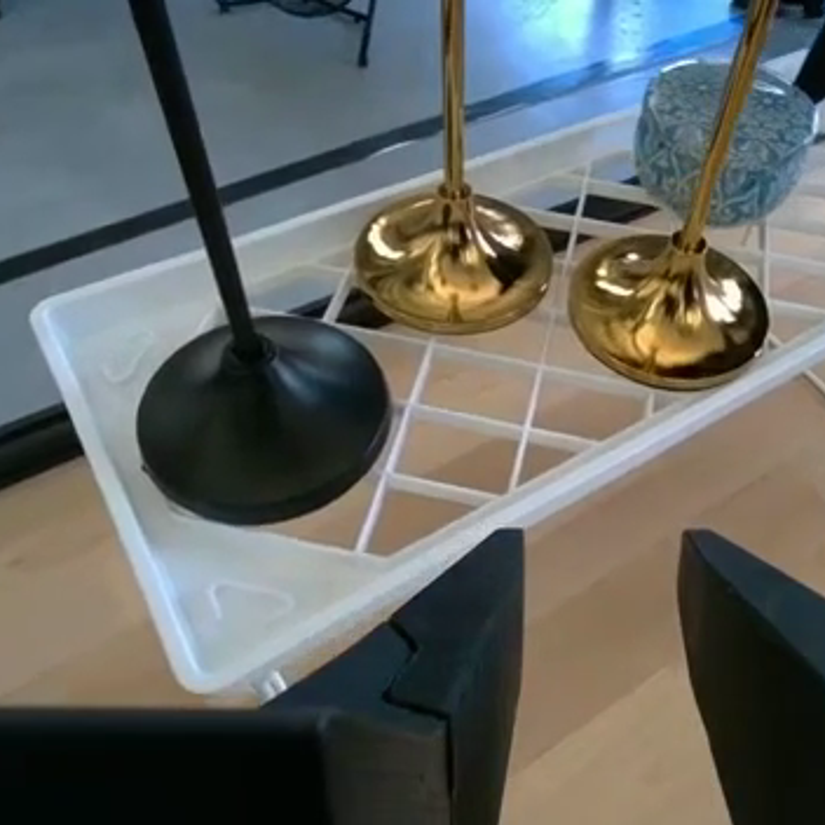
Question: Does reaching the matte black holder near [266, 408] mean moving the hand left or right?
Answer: left

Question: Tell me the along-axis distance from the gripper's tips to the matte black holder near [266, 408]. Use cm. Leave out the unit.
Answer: 8.9

